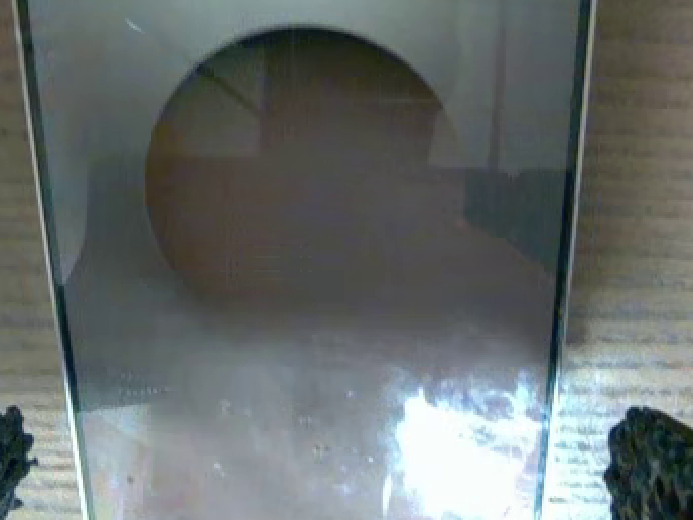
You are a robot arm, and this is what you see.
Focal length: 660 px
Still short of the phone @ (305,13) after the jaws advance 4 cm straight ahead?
No.

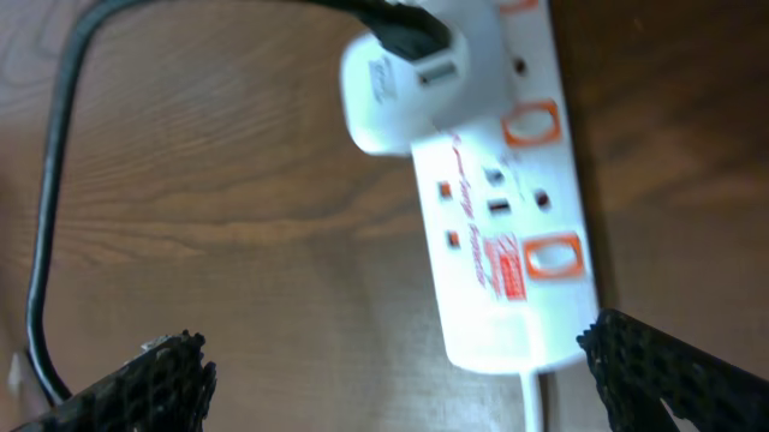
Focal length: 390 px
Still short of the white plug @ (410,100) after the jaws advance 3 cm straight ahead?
Yes.

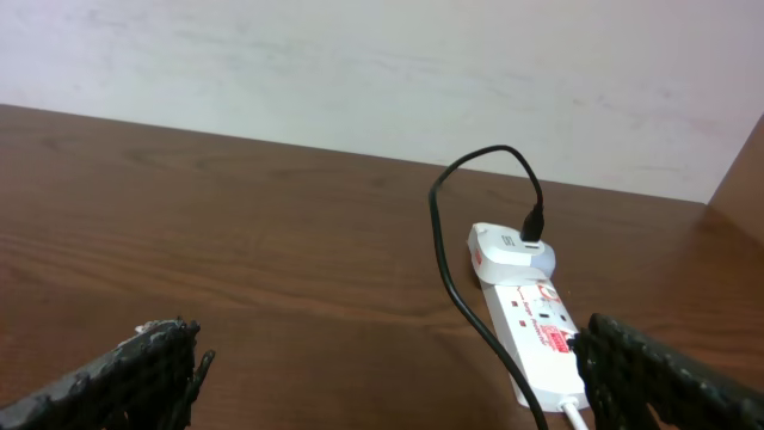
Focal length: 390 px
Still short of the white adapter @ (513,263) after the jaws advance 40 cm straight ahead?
No.

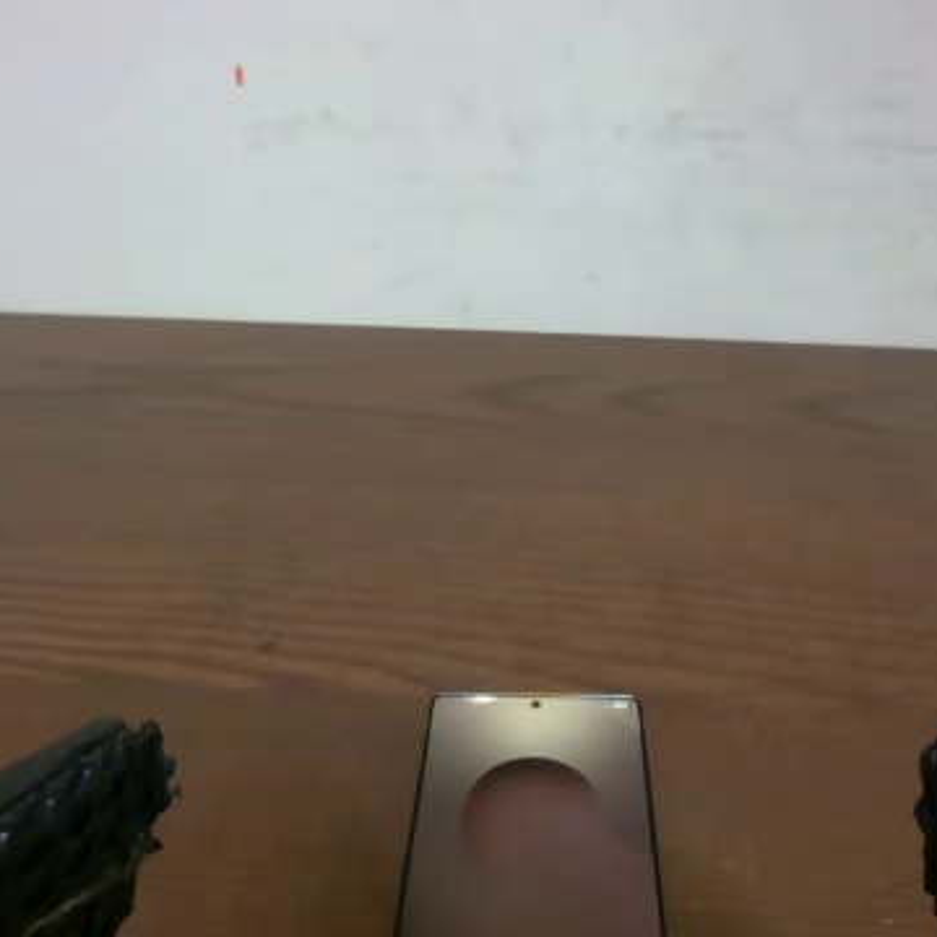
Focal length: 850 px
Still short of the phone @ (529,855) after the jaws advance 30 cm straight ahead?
No.

